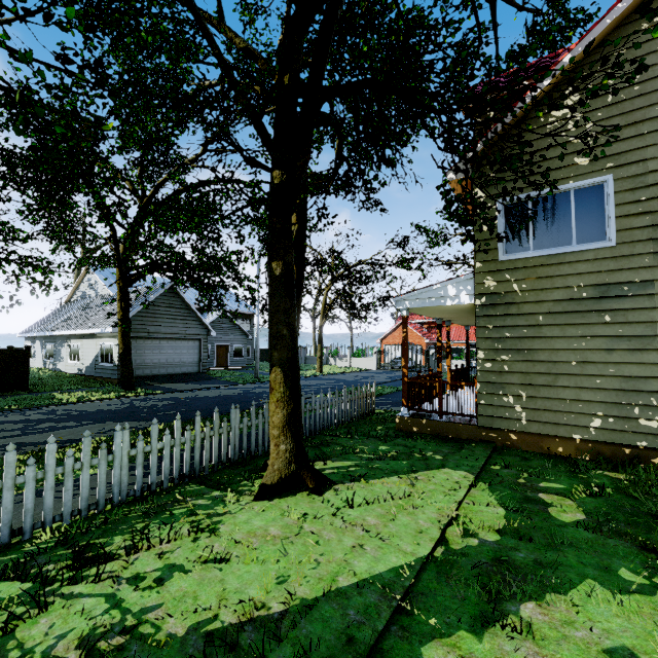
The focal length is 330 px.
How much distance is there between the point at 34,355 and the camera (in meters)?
27.7

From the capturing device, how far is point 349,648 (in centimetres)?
229

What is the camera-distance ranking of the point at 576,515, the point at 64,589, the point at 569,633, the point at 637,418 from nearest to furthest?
the point at 569,633, the point at 64,589, the point at 576,515, the point at 637,418

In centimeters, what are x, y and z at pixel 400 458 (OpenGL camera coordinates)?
(138, -249, -634)

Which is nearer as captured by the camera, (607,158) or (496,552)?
(496,552)

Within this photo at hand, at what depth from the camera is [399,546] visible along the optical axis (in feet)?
11.4

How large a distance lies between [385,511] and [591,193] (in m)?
7.15

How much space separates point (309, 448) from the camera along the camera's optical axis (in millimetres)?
7102

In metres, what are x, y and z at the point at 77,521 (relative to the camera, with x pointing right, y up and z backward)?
(-3.04, -2.33, -3.98)

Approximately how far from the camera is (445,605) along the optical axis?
273 centimetres

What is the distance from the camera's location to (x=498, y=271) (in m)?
7.39

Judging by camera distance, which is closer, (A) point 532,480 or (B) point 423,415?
(A) point 532,480

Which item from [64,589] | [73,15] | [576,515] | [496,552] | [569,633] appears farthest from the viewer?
[73,15]

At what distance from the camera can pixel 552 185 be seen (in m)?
6.00

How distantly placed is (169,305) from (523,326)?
69.1 feet

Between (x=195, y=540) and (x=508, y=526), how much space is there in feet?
11.9

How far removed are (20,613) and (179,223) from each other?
1278cm

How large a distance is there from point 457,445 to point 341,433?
109 inches

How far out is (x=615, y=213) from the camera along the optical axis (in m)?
6.29

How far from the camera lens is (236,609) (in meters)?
2.65

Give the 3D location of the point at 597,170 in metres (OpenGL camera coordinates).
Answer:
(5.29, 3.13, -6.48)

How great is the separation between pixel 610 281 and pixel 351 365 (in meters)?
32.0

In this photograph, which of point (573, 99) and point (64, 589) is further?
point (573, 99)
